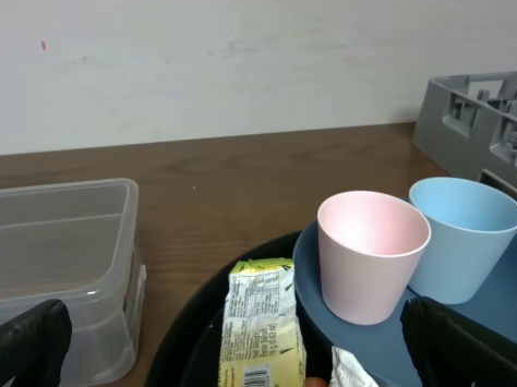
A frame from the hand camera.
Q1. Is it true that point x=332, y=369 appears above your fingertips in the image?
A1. no

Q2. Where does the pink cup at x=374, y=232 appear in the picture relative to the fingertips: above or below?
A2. above

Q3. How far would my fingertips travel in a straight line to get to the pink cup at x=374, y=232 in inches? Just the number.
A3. 8.6

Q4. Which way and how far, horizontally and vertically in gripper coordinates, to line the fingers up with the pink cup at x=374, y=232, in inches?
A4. 4.3 to the right; 3.3 down

